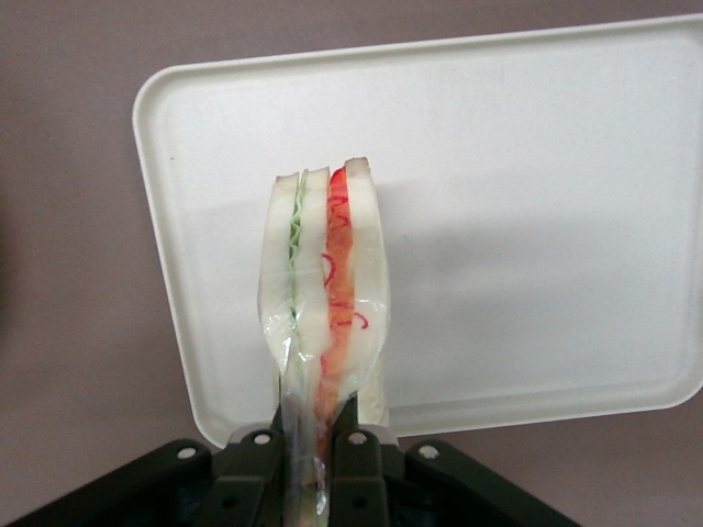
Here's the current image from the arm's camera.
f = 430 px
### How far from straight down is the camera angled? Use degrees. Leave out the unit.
12

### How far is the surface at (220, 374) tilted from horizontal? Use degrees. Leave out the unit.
3

